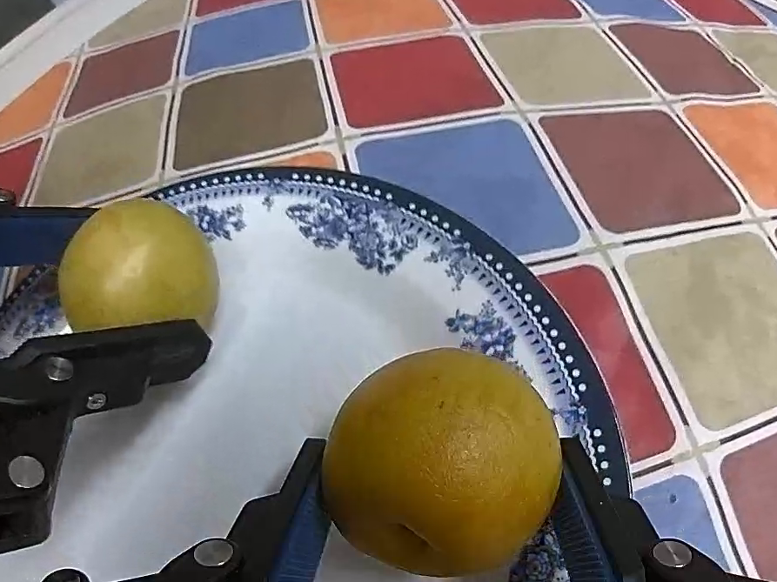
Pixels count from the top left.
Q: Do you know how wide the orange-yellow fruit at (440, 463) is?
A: 4.6 centimeters.
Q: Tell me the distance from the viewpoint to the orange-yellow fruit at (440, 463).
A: 9.2 centimeters.
